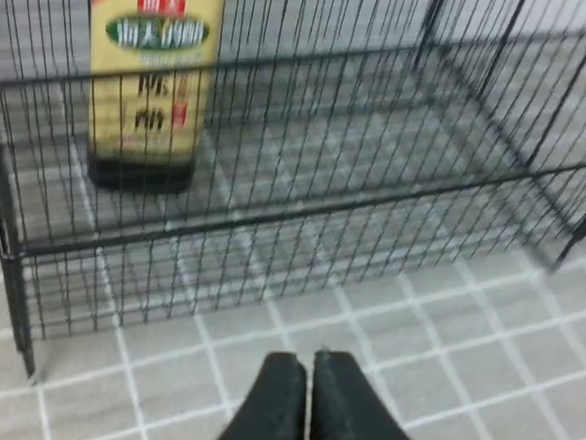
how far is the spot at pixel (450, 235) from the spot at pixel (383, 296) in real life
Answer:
Straight line: 7.8 cm.
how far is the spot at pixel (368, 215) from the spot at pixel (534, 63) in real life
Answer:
Straight line: 23.5 cm.
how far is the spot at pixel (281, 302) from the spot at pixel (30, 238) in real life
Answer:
Straight line: 16.3 cm.
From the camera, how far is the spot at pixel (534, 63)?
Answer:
The depth is 65.1 cm.
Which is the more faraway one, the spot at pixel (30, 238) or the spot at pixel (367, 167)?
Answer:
It's the spot at pixel (367, 167).
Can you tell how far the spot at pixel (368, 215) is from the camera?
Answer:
The depth is 53.9 cm.
